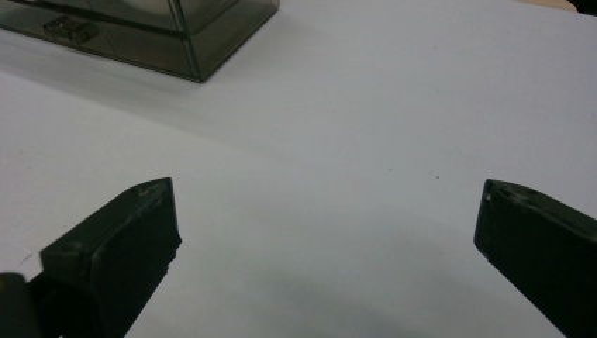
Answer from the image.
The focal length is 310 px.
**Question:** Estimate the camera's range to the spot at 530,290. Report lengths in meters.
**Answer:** 0.074 meters.

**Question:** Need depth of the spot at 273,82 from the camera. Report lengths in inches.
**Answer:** 8.7 inches.

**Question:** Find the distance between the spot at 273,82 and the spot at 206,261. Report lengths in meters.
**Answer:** 0.136 meters.

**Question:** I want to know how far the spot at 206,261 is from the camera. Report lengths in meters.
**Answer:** 0.137 meters.

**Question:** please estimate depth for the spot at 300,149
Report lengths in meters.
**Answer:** 0.179 meters.

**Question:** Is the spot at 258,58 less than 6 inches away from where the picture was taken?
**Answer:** No.

